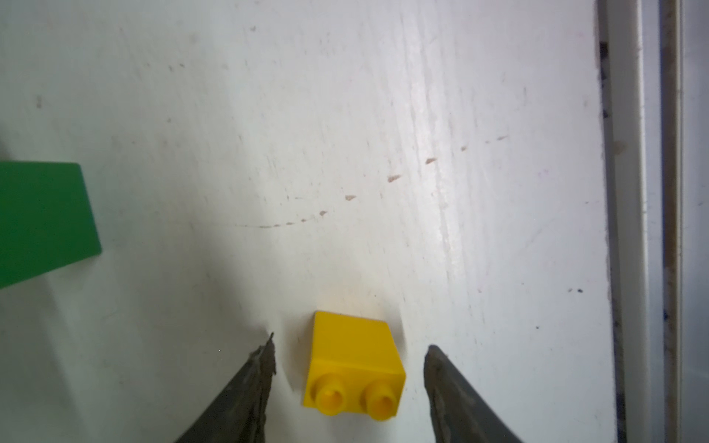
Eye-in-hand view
Question: What is the Euclidean distance from the gripper fingertips to the tipped small yellow brick seen at x=355, y=364? A rough figure will do. Spell it out.
Answer: two centimetres

